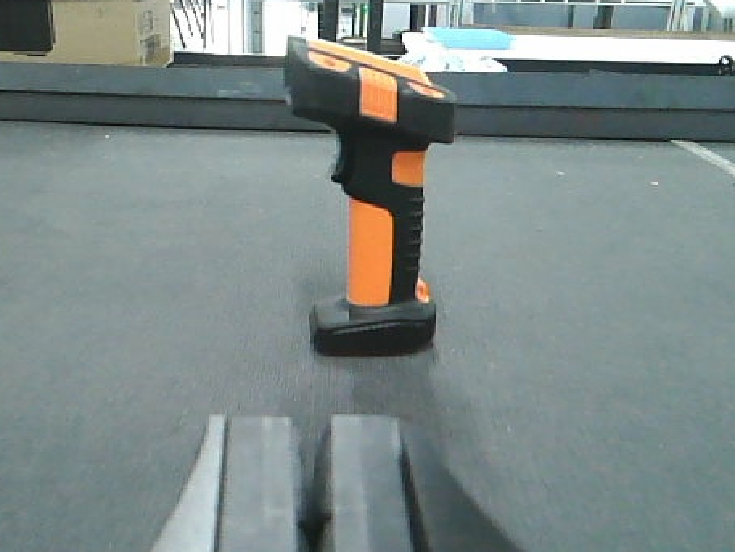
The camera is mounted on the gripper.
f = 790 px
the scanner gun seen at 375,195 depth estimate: 45.5 cm.
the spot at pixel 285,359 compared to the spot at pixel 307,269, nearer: The spot at pixel 285,359.
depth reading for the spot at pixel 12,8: 101.5 cm.
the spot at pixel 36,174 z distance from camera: 82.0 cm.
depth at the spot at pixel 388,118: 41.6 cm.
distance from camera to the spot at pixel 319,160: 90.9 cm.
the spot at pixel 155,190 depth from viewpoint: 78.6 cm.
